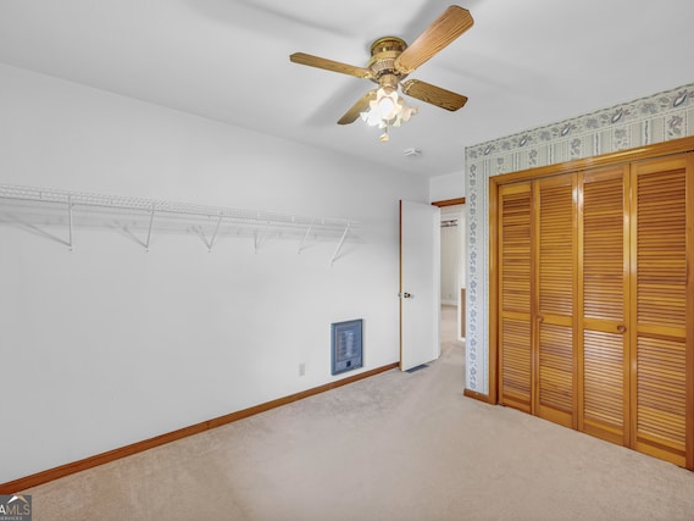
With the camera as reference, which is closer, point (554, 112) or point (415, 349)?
point (554, 112)

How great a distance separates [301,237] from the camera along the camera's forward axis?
314cm

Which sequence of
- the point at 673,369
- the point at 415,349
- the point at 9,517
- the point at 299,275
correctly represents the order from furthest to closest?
the point at 415,349 > the point at 299,275 > the point at 673,369 > the point at 9,517

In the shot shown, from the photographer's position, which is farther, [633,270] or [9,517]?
[633,270]

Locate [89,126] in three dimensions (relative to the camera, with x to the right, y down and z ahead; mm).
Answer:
(-1647, -857, 2096)

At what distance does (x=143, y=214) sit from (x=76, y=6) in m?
1.19

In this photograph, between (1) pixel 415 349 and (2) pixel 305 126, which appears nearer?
(2) pixel 305 126

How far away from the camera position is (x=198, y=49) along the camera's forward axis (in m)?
1.72

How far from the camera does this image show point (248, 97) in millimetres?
2222

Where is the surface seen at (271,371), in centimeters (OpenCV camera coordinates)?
(-67, 98, 291)

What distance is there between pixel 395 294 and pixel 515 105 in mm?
2307

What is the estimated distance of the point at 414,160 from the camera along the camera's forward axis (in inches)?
143

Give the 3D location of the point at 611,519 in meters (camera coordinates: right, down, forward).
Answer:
(1.36, 1.33, 1.72)

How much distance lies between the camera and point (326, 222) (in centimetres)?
330

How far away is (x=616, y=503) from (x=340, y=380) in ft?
7.26

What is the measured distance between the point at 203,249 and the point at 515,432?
2.79m

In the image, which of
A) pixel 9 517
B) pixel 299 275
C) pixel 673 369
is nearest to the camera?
pixel 9 517

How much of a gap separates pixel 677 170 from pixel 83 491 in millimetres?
4136

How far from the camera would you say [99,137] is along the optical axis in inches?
83.9

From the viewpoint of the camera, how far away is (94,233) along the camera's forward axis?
6.95 feet

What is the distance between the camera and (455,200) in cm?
411

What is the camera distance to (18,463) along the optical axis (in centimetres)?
187

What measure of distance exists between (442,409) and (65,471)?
2735 mm
